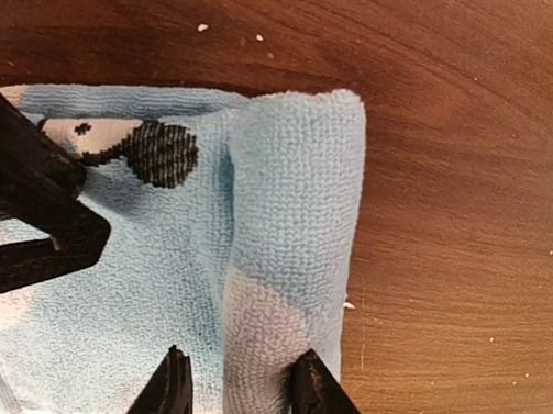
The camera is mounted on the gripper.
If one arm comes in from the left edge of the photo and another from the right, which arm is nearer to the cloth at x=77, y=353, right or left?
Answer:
left
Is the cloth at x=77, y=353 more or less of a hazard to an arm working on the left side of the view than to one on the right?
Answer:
more
